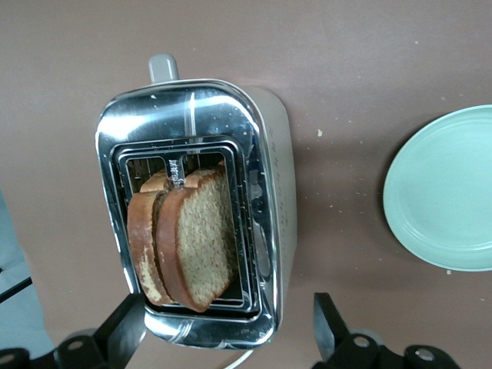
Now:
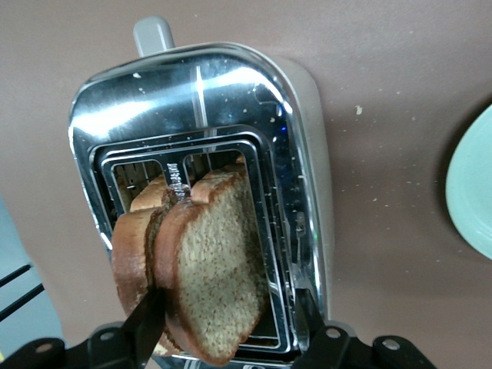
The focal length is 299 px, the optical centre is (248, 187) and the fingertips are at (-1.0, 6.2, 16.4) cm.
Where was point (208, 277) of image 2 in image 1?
[195, 241]
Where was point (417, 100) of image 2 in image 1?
[364, 128]
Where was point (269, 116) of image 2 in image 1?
[243, 130]
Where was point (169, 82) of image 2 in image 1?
[176, 103]
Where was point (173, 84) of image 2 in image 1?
[178, 105]
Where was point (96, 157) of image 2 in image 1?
[114, 152]
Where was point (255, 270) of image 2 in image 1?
[227, 246]
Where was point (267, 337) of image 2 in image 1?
[234, 299]
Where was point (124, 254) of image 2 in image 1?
[136, 219]
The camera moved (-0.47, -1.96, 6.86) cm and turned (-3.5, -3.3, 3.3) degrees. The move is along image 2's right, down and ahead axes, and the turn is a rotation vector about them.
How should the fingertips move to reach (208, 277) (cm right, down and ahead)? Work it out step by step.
Match in image 1: (195, 241)
Lens distortion: small
Corrected for the turn = (195, 241) rotated by (3.5, 3.3, -3.3) degrees = (216, 224)
Parallax in y = 224 - 277 = -53 px
Pixels from centre = 224 - 187 = 37 px
Depth = (focal length × move down - pixels from centre × move ahead) / parallax = (299 × (-1.96) - 37 × 6.86) / (-53) = (-586.04 - 253.82) / (-53) = -839.86 / (-53) = 15.8 cm
Right of the camera = (x - centre x) × depth / focal length = (208 - 248) × 15.8 / 299 = -2.1 cm
Down from the camera = (y - centre y) × depth / focal length = (277 - 187) × 15.8 / 299 = 4.8 cm
Offset = (right, down, depth) - fingertips = (-2.1, 4.8, 15.8) - (-1.0, 6.2, 16.4) = (-1.1, -1.4, -0.6) cm
Between the fingers? maybe
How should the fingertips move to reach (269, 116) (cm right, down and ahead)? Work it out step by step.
Match in image 1: (243, 130)
Lens distortion: small
Corrected for the turn = (243, 130) rotated by (3.5, 3.3, -3.3) degrees = (256, 111)
Parallax in x = 256 - 269 = -13 px
Pixels from centre = 256 - 248 = 8 px
Depth = (focal length × move right - pixels from centre × move ahead) / parallax = (299 × (-0.47) - 8 × 6.86) / (-13) = (-140.53 - 54.88) / (-13) = -195.41 / (-13) = 15.0 cm
Right of the camera = (x - centre x) × depth / focal length = (269 - 248) × 15.0 / 299 = 1.1 cm
Down from the camera = (y - centre y) × depth / focal length = (116 - 187) × 15.0 / 299 = -3.6 cm
Offset = (right, down, depth) - fingertips = (1.1, -3.6, 15.0) - (-1.0, 6.2, 16.4) = (2.1, -9.8, -1.4) cm
Between the fingers? no
